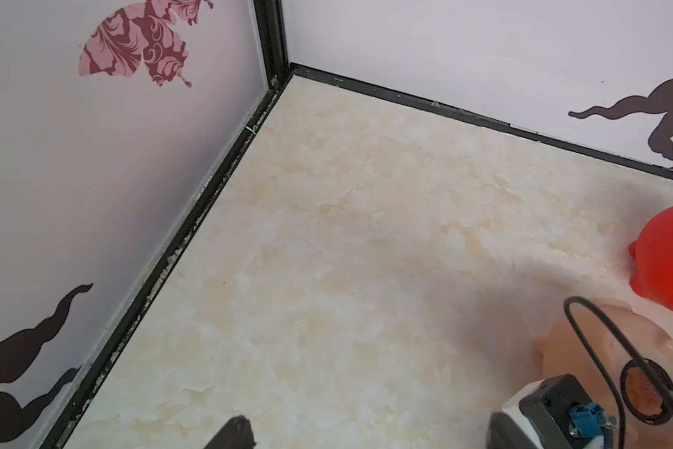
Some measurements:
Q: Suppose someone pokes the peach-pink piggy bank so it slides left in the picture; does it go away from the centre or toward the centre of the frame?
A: toward the centre
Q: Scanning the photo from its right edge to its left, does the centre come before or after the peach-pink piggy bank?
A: after
